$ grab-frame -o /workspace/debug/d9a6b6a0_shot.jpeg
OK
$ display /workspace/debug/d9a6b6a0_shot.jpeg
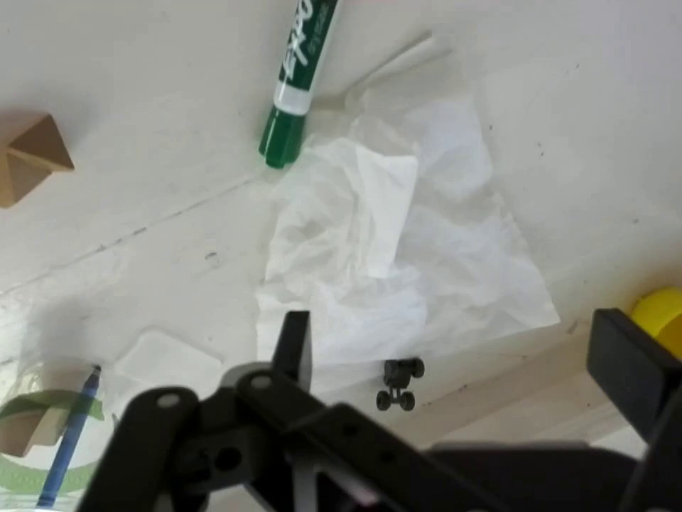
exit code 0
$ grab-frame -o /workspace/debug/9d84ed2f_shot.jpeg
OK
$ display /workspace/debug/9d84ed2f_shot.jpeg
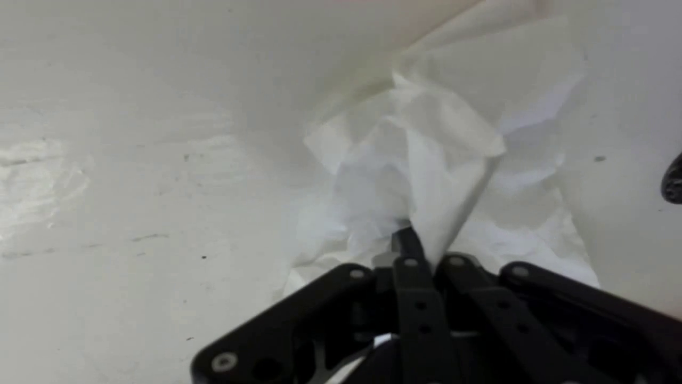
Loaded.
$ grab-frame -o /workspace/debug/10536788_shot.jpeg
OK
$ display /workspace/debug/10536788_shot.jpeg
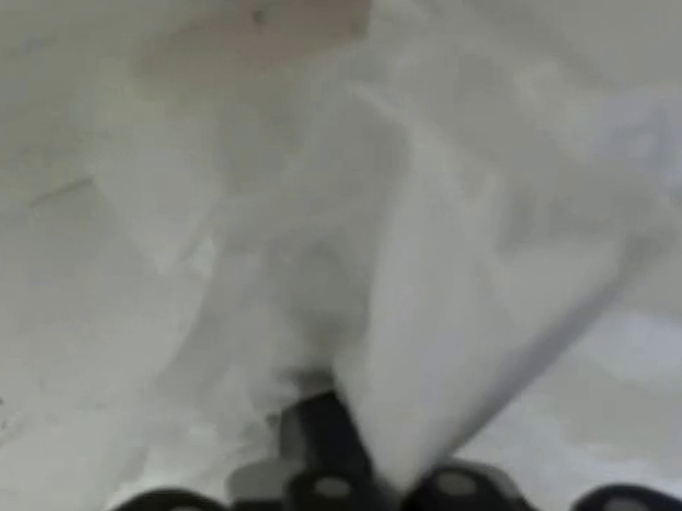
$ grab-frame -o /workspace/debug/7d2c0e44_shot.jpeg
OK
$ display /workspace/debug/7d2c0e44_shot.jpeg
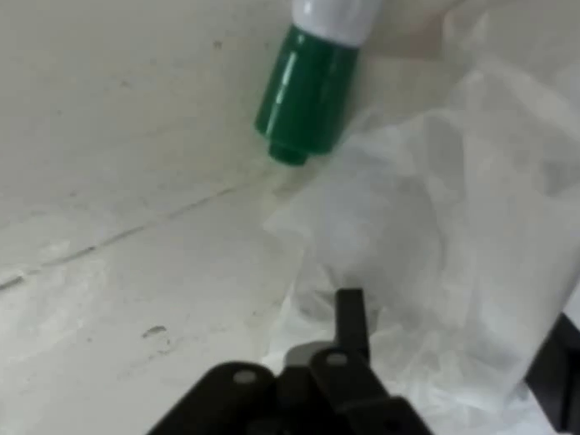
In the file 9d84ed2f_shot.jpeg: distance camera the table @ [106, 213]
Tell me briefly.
It's 147 millimeters away.
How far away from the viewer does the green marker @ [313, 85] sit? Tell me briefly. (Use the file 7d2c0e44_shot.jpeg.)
I'd estimate 126 millimeters.
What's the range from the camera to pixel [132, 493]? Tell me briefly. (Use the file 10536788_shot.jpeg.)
172 millimeters from the camera.
